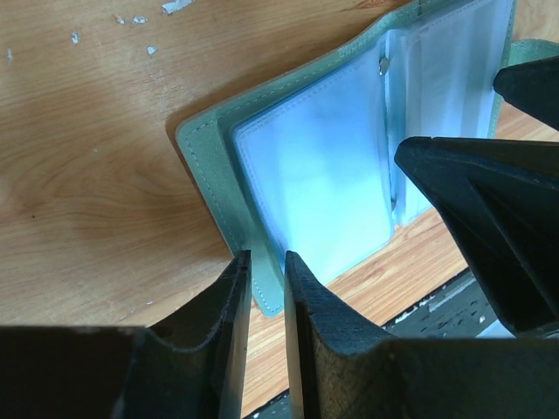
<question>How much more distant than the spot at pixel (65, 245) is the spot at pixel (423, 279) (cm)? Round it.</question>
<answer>around 15cm</answer>
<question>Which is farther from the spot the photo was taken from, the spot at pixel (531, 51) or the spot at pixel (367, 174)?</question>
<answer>the spot at pixel (531, 51)</answer>
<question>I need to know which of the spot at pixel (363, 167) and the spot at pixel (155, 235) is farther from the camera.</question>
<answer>the spot at pixel (363, 167)</answer>
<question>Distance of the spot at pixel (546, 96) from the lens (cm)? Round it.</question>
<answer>around 16cm</answer>
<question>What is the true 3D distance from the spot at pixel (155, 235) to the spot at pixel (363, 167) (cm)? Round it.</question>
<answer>around 9cm</answer>
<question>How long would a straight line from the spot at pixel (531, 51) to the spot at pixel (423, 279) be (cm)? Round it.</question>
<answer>around 15cm</answer>
